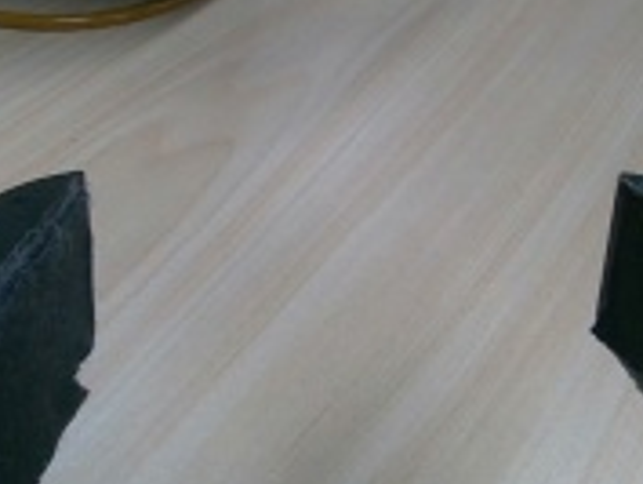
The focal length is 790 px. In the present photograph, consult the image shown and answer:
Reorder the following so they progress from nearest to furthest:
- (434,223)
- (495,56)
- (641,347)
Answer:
(641,347)
(434,223)
(495,56)

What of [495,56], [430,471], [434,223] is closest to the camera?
[430,471]

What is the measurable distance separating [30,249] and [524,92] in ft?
0.750

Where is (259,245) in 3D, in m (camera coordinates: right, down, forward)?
(-0.018, 0.001, 0.225)

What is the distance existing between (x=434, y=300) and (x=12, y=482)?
157mm

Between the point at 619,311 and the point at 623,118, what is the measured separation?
19.5 cm

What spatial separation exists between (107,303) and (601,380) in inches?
5.16

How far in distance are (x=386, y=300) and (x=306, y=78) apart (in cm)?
9.0

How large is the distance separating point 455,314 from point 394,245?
27 millimetres

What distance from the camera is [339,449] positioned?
0.193 meters

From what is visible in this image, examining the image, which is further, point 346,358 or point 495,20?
point 495,20

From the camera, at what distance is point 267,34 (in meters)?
0.279

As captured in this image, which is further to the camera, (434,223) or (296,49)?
(296,49)

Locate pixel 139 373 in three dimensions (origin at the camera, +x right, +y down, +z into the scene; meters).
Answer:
(-0.045, 0.032, 0.197)

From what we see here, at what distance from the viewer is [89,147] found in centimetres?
23.8

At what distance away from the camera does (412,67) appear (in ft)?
0.917

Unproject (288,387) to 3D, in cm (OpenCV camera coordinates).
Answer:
(-0.9, 3.6, 20.1)

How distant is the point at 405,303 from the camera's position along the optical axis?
22.0cm

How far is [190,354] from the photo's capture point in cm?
20.2

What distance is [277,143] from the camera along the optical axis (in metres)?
0.249

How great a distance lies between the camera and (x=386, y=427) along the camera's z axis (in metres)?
0.198

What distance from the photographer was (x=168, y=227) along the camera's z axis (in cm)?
22.4

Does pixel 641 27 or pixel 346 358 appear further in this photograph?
pixel 641 27
